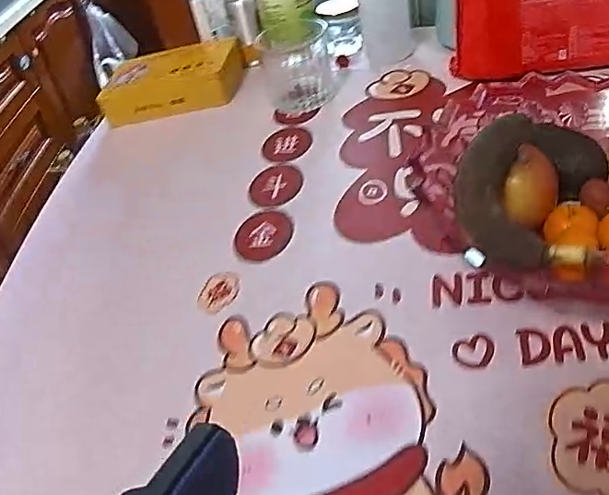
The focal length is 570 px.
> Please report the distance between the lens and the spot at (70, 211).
Around 61.8 centimetres.
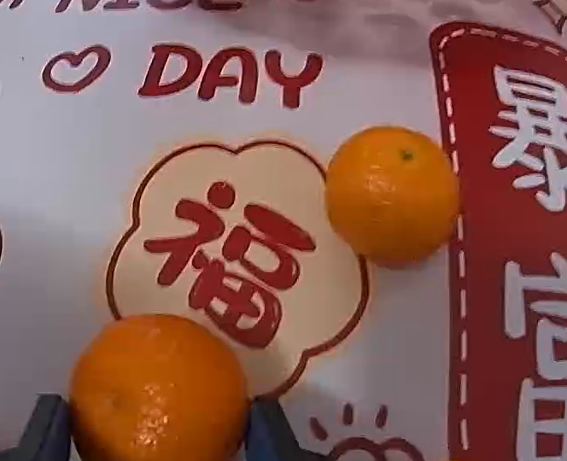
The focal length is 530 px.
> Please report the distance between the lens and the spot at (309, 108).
Around 19.1 centimetres.
